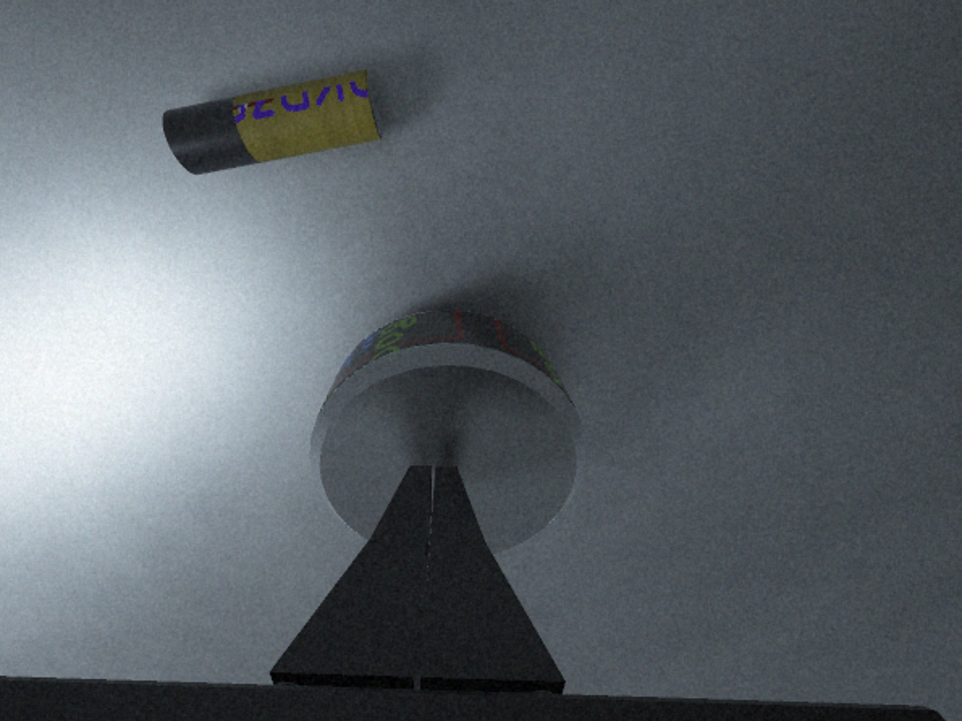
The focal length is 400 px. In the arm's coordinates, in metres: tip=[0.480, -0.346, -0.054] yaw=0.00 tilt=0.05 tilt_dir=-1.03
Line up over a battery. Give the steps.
Battery: at (275, 123)
Where the gripper would land: (433, 471)
Gap right in the picture ≈ -0.037 m
Gap up in the picture ≈ 0.088 m
Picture right, in the arm's axes = (cos(yaw), sin(yaw)) = (cos(0.00), sin(0.00)) = (1.000, 0.000)
Picture up, in the arm's axes = (-sin(yaw), cos(yaw)) = (0.000, 1.000)
Move = gap right × picture right + gap up × picture up = -0.037 × (1.000, 0.000) + 0.088 × (0.000, 1.000) = (-0.037, 0.088) m
Target = tip + move = (0.480, -0.346) + (-0.037, 0.088) = (0.443, -0.258) m
Length of the move = √((-0.037)² + 0.088²) = 0.095 m
Lined up to begin with (within 0.02 m)? 0.095 ≥ 0.02, so no
